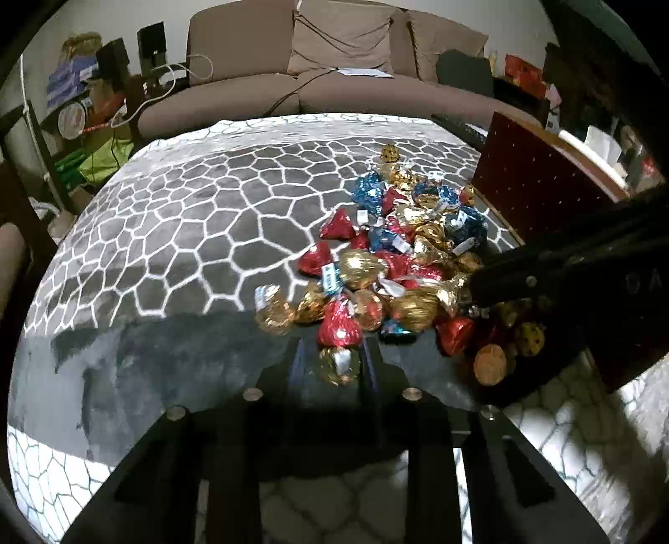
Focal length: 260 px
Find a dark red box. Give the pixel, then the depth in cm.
x=540, y=188, 15.1 centimetres

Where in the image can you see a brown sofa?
x=335, y=63

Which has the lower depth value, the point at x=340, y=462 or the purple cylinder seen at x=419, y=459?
I don't see a purple cylinder.

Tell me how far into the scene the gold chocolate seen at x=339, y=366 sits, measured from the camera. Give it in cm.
11.4 centimetres

